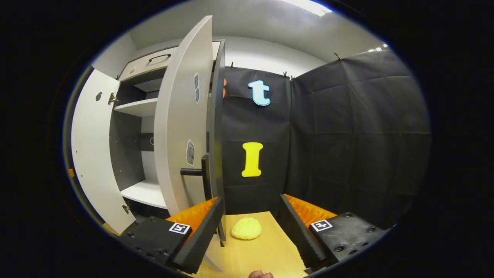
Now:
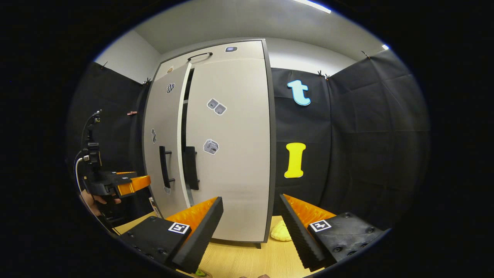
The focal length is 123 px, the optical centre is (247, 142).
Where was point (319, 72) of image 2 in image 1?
[285, 73]
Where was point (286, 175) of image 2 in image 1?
[243, 174]
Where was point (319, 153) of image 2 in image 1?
[277, 152]
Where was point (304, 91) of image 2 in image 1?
[265, 91]
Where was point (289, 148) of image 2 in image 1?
[245, 148]
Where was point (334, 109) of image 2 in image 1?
[294, 110]
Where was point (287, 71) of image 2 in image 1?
[250, 71]
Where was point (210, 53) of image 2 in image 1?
[169, 54]
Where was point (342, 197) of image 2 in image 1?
[304, 196]
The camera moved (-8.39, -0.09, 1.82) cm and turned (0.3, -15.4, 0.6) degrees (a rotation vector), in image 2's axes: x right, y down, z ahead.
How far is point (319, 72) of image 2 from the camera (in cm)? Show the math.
Same point in image 1: (285, 73)
Lens distortion: too large to triangulate
Estimated depth ≈ 96.4 cm
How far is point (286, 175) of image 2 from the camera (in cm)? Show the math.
Same point in image 1: (243, 174)
Lens distortion: too large to triangulate
Estimated depth ≈ 95.4 cm
